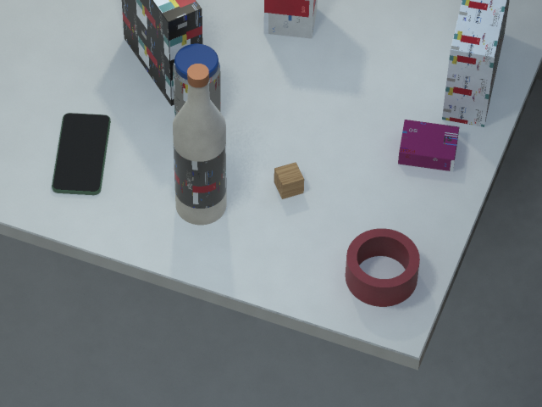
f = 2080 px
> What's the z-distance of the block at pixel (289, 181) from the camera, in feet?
10.1 feet.
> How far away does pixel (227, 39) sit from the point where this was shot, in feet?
10.9 feet.
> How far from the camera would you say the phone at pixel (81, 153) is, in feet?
10.3 feet.
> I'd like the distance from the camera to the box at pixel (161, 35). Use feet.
10.3 feet.
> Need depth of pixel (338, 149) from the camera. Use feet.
10.4 feet.
